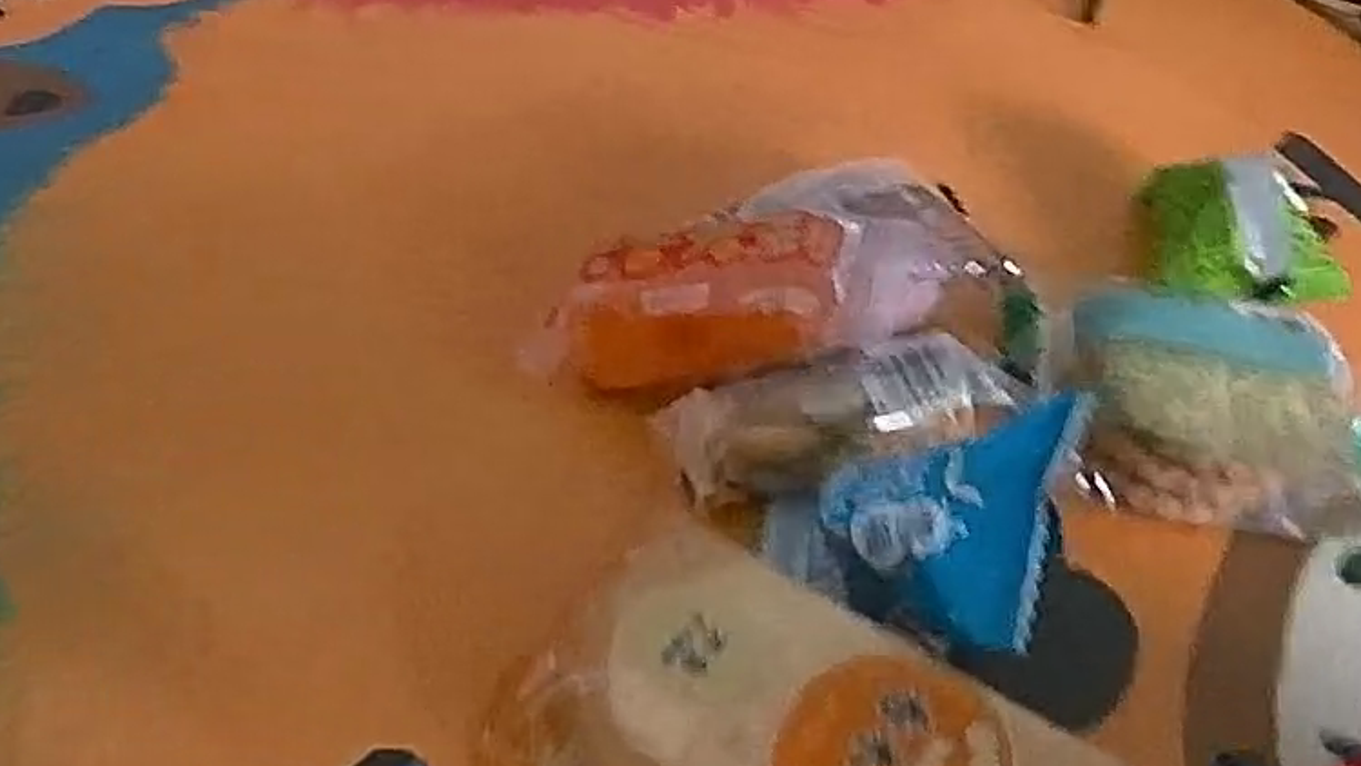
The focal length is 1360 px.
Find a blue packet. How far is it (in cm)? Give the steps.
Position in the image: (946, 538)
Edge pixels: (835, 470), (1052, 528)
Apparent size = √((1052 − 835)² + (528 − 470)²) = 225 px
True size ≈ 3.4 cm
Depth = focal length × true size ÷ apparent size = 1360 × 3.4 ÷ 225 = 20.6 cm
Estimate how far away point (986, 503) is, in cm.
19.1
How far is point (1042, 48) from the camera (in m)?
0.395
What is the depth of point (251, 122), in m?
0.310
